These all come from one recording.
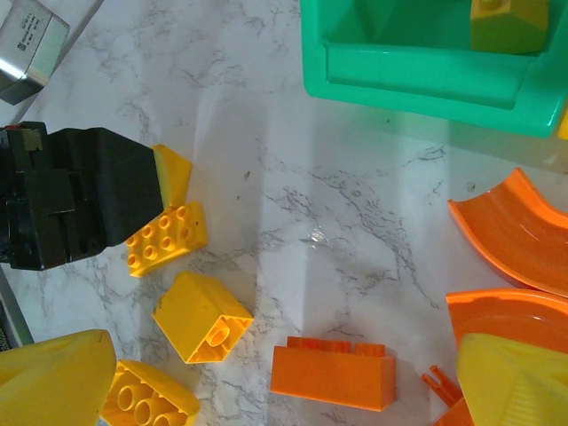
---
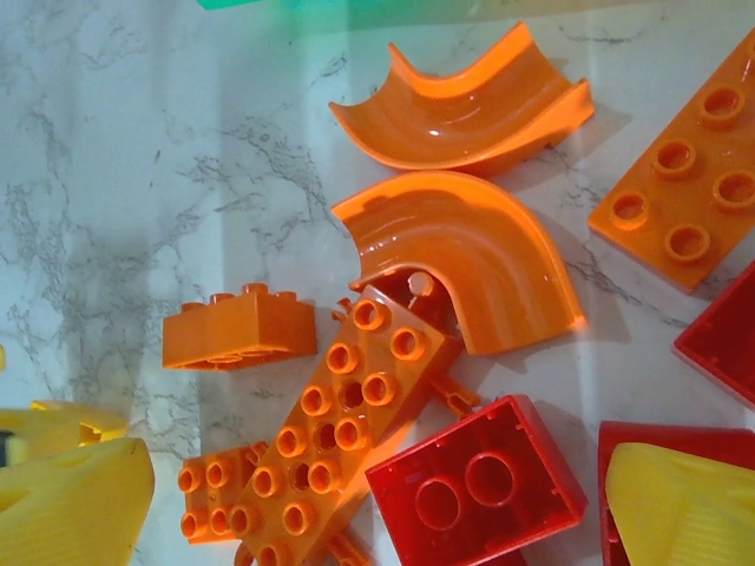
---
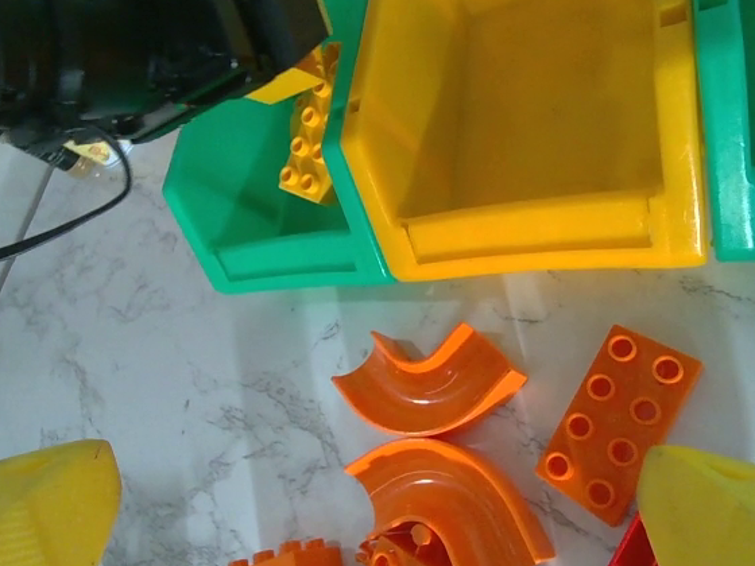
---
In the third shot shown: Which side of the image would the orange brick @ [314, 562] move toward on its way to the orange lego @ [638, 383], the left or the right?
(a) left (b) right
b
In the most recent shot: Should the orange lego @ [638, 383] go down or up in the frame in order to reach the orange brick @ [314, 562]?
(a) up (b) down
b
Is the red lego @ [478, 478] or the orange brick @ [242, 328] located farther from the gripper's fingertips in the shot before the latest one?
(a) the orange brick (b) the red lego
a
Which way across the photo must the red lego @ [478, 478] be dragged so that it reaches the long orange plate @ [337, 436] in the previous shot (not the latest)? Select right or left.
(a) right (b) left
b
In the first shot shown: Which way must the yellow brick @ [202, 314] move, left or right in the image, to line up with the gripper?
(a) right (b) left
a
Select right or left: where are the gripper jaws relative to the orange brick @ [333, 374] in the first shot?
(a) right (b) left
b
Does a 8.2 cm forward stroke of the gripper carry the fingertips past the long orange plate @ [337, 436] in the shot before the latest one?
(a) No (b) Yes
b
